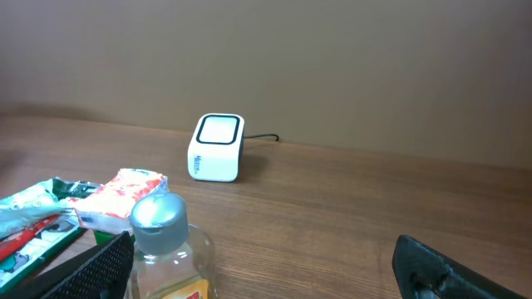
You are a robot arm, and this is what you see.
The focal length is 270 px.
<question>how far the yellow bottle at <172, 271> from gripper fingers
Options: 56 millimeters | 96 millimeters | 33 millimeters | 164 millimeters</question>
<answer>96 millimeters</answer>
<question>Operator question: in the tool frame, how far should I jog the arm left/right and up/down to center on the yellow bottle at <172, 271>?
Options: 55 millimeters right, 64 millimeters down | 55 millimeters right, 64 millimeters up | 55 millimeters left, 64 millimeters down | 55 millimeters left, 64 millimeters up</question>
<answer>55 millimeters left, 64 millimeters down</answer>
